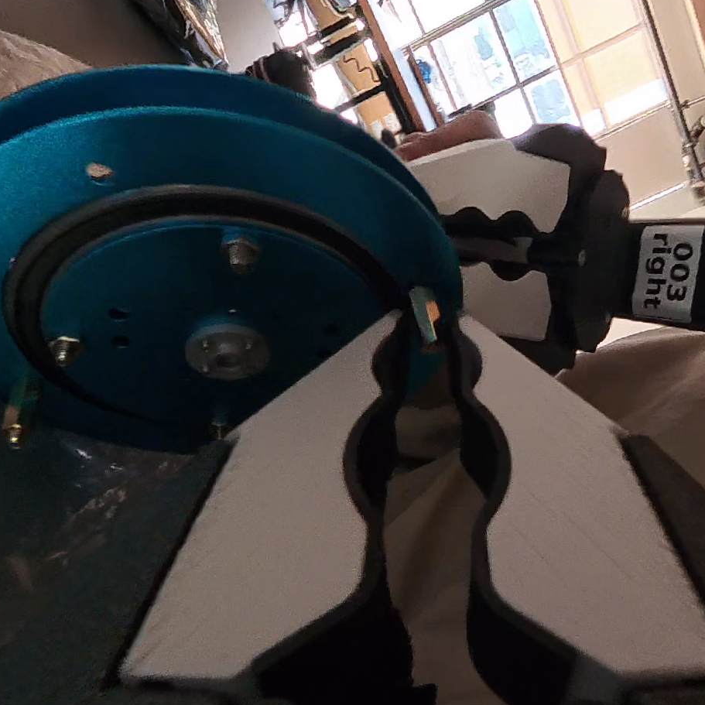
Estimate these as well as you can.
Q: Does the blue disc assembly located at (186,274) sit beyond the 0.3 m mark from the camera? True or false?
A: false
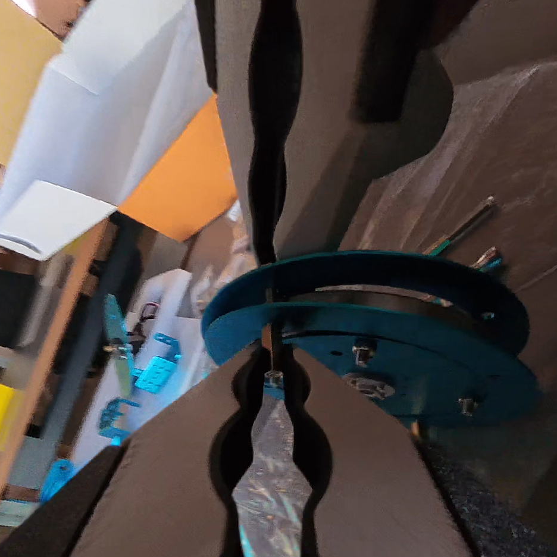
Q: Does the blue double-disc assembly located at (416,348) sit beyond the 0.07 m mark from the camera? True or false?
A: true
